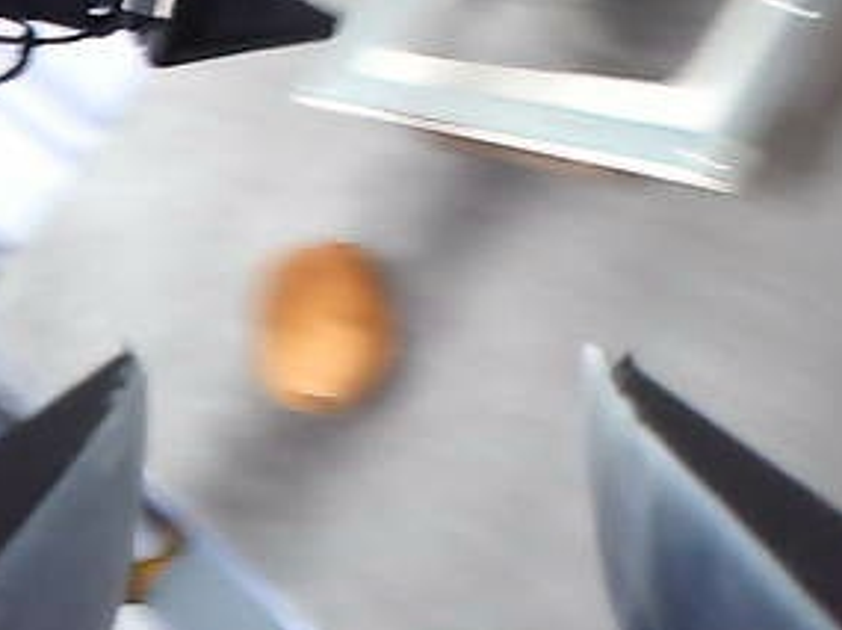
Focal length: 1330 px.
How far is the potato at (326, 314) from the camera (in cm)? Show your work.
Actual size ≈ 8.1 cm
Endpoints: (326, 241), (326, 412)
Apparent size = 412 - 241 = 171 px
Depth = focal length × actual size / apparent size = 1330 × 8.1 / 171 = 63.0 cm
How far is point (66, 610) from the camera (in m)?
0.10
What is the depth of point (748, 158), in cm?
55.4
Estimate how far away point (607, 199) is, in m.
0.59
